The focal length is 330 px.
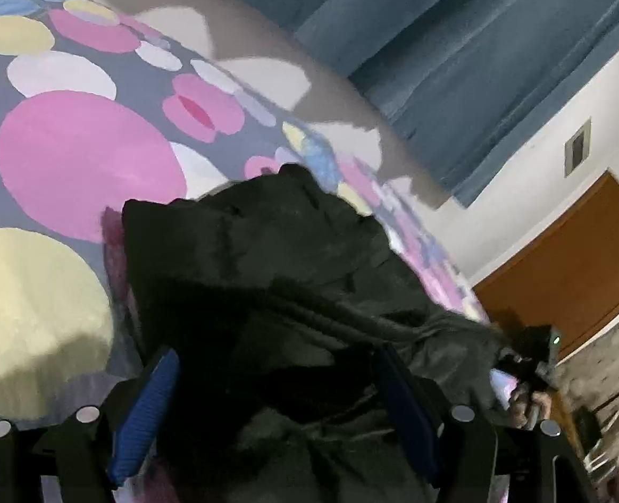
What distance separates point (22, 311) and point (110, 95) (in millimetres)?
239

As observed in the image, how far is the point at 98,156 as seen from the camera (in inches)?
7.97

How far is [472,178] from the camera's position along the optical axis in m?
1.115

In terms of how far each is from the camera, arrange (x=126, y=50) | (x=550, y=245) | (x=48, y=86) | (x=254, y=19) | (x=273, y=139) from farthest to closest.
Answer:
(x=550, y=245)
(x=254, y=19)
(x=273, y=139)
(x=126, y=50)
(x=48, y=86)

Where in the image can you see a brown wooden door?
[586,262]

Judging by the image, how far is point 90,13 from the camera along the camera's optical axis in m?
0.321

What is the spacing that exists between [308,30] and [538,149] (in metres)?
1.368

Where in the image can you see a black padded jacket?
(277, 304)

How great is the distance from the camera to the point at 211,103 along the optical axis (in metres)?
0.400

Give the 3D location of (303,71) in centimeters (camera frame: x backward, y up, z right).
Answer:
(-69.6, 41.7, -0.6)

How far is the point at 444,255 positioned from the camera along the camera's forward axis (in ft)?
3.391

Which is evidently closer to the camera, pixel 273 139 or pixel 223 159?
pixel 223 159

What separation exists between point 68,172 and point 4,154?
5.0 centimetres

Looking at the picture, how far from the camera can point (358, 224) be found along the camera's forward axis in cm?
44.6

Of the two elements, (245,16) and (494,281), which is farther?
(494,281)

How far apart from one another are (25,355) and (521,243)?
2683 mm

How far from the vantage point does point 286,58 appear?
0.655 m

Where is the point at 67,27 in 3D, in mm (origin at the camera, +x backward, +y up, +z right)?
(-261, 289, -288)

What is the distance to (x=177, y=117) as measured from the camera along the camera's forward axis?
1.051 feet
